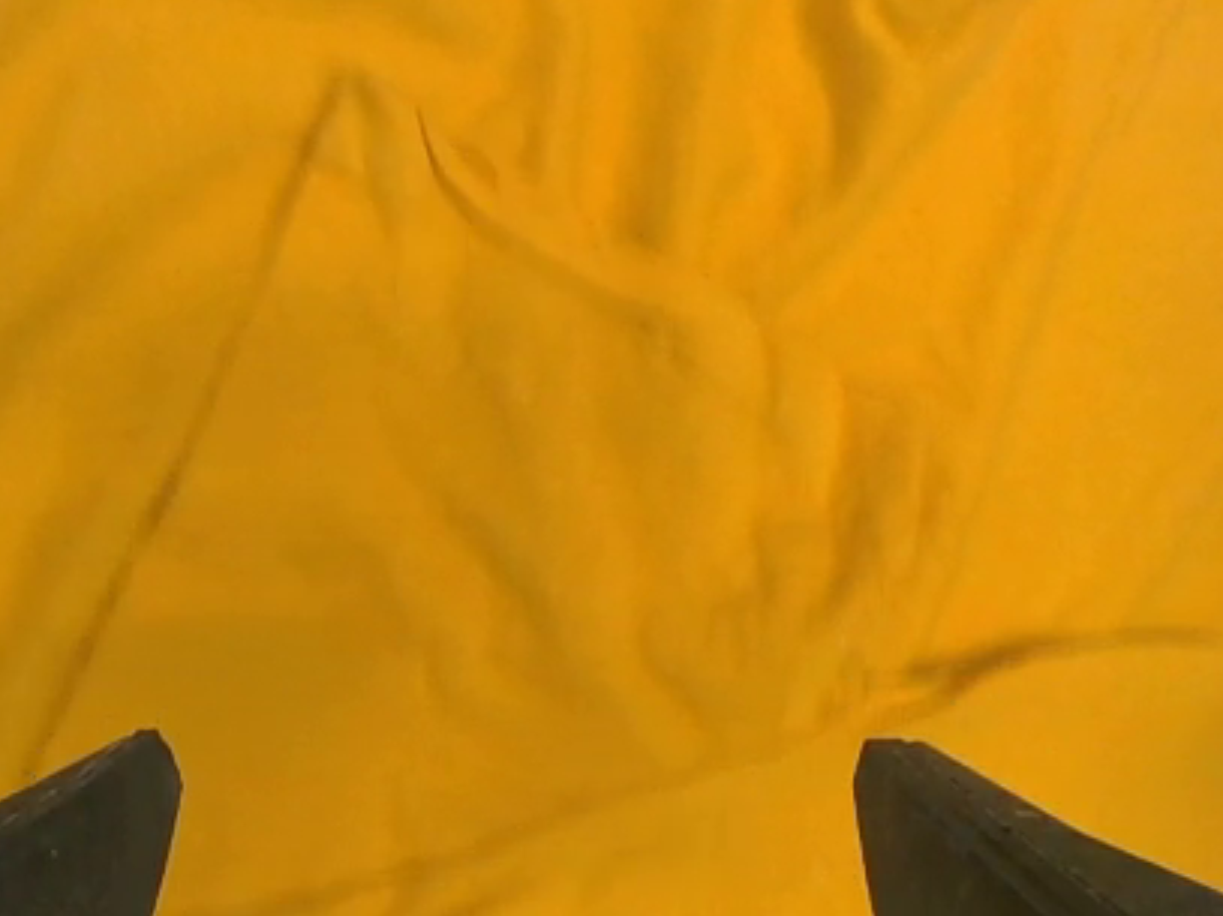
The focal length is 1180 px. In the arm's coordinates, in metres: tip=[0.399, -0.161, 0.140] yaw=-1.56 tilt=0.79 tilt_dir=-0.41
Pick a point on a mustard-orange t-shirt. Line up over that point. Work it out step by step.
Mustard-orange t-shirt: pixel (527, 367)
Spot straight below the gripper: (338, 626)
Gap right in the picture ≈ 0.043 m
Gap up in the picture ≈ 0.056 m
Picture right, in the arm's axes = (cos(yaw), sin(yaw)) = (cos(-1.56), sin(-1.56)) = (0.011, -1.000)
Picture up, in the arm's axes = (-sin(yaw), cos(yaw)) = (1.000, 0.011)
Move = gap right × picture right + gap up × picture up = 0.043 × (0.011, -1.000) + 0.056 × (1.000, 0.011) = (0.056, -0.042) m
New position = tip + move = (0.399, -0.161) + (0.056, -0.042) = (0.455, -0.203) m
Length of the move = √(0.056² + (-0.042)²) = 0.070 m
Lined up to begin with (within 0.02 m)? 0.070 ≥ 0.02, so no
